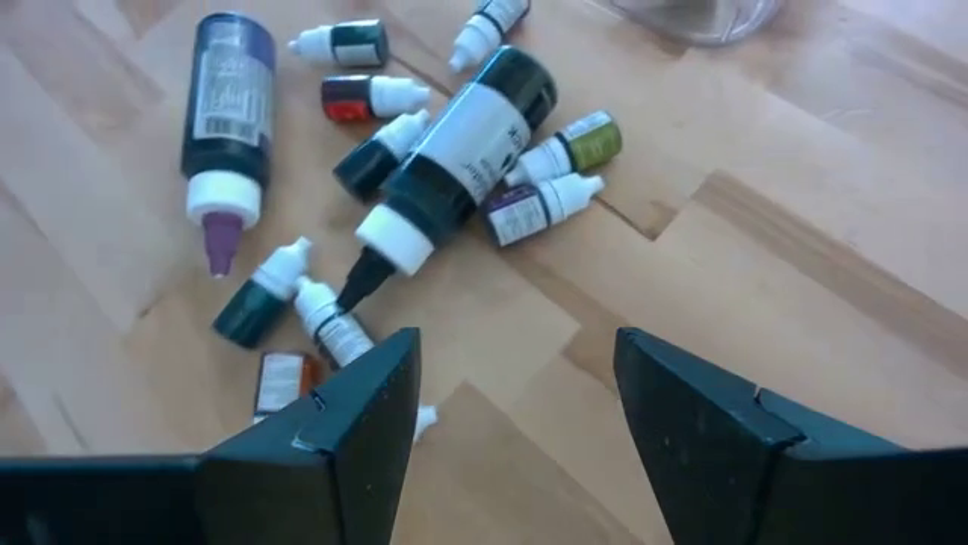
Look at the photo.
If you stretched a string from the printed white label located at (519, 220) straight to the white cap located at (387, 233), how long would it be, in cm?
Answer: About 4.9 centimeters.
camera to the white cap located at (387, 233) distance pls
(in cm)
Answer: It's 17.6 centimeters away.
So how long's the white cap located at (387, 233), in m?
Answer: My estimate is 0.026 meters.
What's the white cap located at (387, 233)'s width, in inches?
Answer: Just about 0.6 inches.
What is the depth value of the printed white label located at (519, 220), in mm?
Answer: 185 millimeters from the camera.
